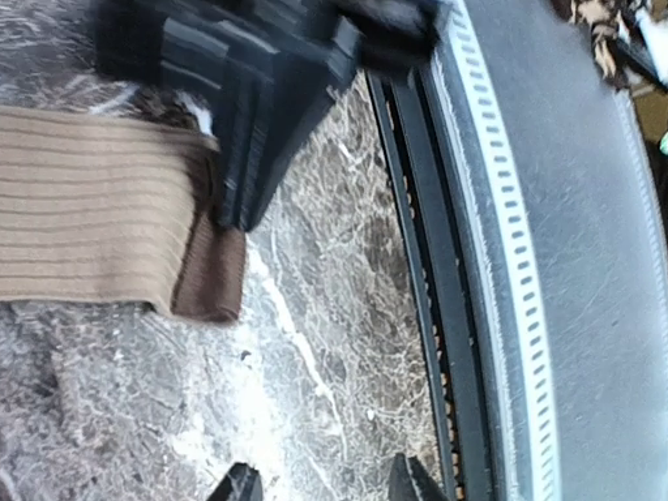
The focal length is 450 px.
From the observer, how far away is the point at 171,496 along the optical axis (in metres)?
0.152

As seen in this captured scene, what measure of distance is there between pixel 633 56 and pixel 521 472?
2.115ft

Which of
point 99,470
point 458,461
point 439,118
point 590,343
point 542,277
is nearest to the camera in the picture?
point 99,470

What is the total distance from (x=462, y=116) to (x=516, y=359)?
16.4 cm

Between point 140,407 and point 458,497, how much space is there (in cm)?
19.7

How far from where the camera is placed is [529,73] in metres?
0.355

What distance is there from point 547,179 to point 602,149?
0.537 ft

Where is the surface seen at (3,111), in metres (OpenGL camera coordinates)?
(-0.128, 0.054, -0.135)

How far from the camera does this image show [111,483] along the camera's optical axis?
0.140m

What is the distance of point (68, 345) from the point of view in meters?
0.141

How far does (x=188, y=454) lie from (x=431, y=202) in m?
0.184

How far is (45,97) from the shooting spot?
0.478 ft

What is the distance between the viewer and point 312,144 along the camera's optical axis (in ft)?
0.704

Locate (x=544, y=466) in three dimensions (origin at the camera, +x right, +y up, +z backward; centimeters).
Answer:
(15.9, -16.2, -28.6)

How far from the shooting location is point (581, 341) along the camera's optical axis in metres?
0.334

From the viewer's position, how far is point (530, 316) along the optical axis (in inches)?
11.50

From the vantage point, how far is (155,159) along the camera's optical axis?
0.557ft

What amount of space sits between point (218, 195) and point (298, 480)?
0.424 ft

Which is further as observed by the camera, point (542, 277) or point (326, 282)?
point (542, 277)

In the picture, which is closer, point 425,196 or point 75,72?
point 75,72

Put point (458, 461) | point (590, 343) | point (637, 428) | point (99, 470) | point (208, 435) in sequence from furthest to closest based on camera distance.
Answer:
point (637, 428), point (590, 343), point (458, 461), point (208, 435), point (99, 470)

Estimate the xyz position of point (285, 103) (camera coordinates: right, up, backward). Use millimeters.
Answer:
(-16, 48, -140)

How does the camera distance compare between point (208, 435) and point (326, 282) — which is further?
point (326, 282)
